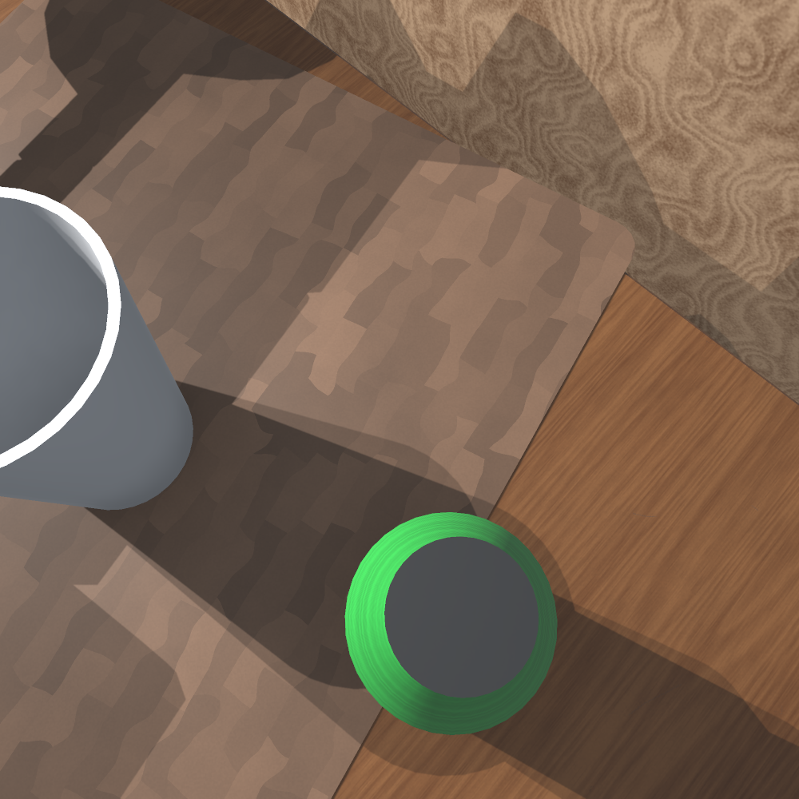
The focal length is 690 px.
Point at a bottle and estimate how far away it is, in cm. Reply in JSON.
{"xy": [451, 623], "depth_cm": 13.4}
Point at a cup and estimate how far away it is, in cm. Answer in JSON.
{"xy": [56, 353], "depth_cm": 23.8}
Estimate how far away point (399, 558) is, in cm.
15.7
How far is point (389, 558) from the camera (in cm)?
16.0
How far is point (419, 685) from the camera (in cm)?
14.6
